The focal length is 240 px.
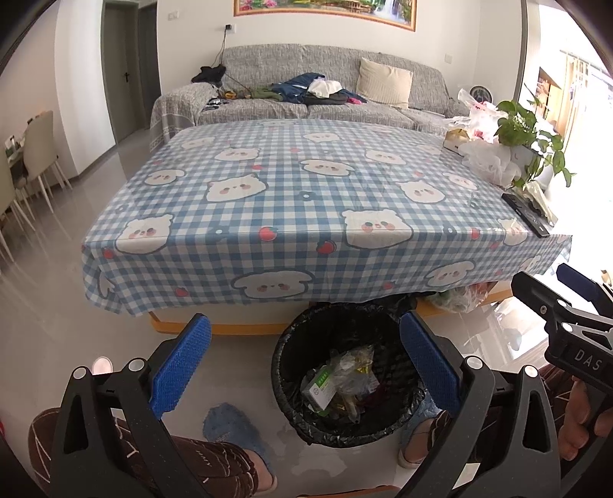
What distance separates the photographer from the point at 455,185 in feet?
1.445

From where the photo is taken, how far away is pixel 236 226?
0.302 meters

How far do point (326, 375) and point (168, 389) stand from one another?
1.611 ft

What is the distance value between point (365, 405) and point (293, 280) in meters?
0.364

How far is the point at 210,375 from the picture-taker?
56.6 cm

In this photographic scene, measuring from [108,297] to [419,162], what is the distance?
76.3 centimetres

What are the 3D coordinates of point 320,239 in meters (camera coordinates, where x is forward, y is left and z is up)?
(0.304, -0.020, 0.016)

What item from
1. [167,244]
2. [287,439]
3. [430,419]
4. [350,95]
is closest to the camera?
[167,244]

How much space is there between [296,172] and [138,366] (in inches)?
15.84

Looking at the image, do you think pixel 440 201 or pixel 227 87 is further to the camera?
pixel 227 87

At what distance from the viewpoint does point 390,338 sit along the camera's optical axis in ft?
1.464

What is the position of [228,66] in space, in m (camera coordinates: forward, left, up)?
(1.314, 0.582, 1.410)

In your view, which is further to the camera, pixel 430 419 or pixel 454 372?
pixel 430 419

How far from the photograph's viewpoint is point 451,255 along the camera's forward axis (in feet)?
1.164

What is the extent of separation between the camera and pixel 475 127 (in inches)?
23.12

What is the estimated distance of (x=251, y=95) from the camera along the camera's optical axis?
1.333 metres

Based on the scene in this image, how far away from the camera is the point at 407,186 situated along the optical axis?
408mm

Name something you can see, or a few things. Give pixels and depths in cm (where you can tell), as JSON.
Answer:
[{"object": "grey sofa", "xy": [294, 61], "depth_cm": 135.2}, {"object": "black liner", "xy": [345, 375], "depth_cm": 46.3}, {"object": "blue checked bear cloth", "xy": [307, 184], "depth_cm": 38.6}, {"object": "black remote", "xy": [525, 209]}, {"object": "potted plant", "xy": [525, 126]}]
